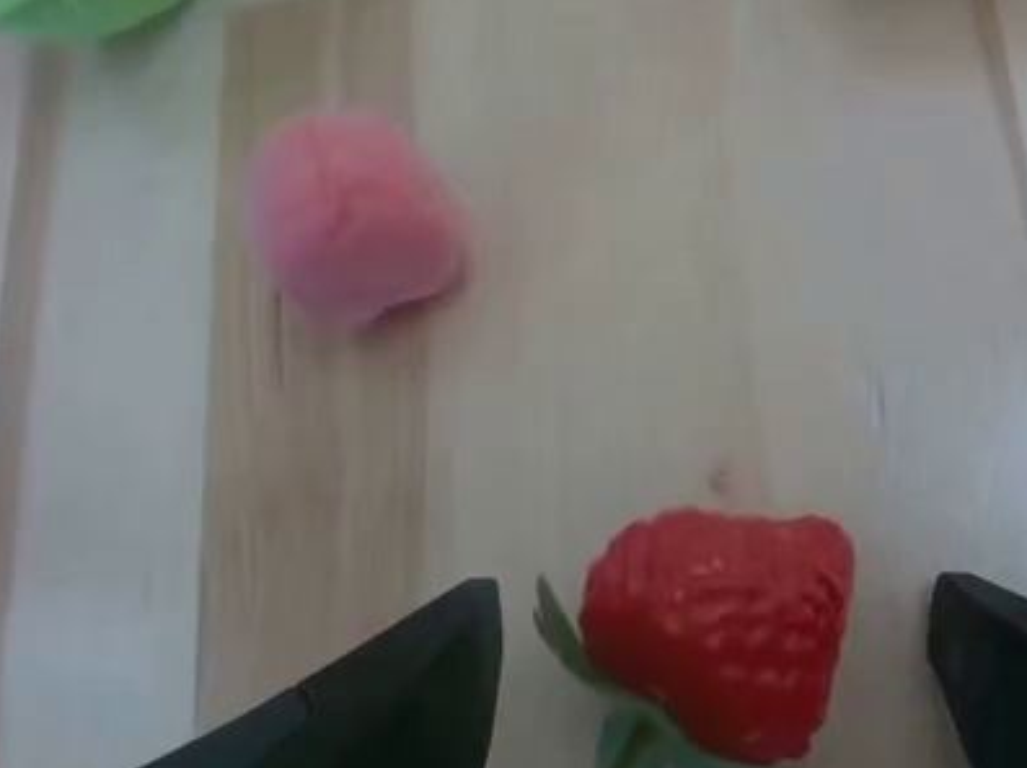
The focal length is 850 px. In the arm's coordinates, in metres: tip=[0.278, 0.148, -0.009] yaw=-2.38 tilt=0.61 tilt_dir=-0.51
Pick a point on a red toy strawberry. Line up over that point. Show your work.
Red toy strawberry: at (715, 614)
Going straight down, the gripper lands at: (721, 606)
Offset right in the picture ≈ 0.002 m
Offset up in the picture ≈ -0.002 m
Picture right, in the arm's axes = (cos(yaw), sin(yaw)) = (cos(-2.38), sin(-2.38)) = (-0.724, -0.690)
Picture up, in the arm's axes = (-sin(yaw), cos(yaw)) = (0.690, -0.724)
Move = offset right × picture right + offset up × picture up = 0.002 × (-0.724, -0.690) + (-0.002) × (0.690, -0.724) = (-0.003, 0.000) m
Goal = tip + move = (0.278, 0.148) + (-0.003, 0.000) = (0.275, 0.148) m
Distance to move = √((-0.003)² + 0.000²) = 0.003 m
Already lined up (within 0.02 m)? 0.003 < 0.02, so yes
